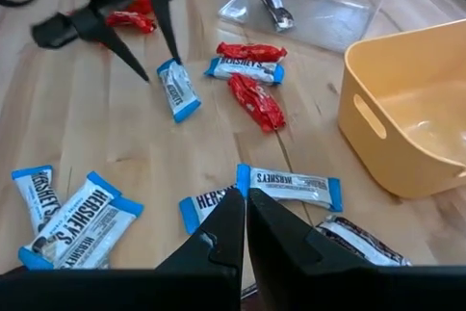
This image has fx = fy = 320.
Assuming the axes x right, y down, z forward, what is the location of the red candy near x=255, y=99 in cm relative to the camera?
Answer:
(3.7, -5.7, 33.8)
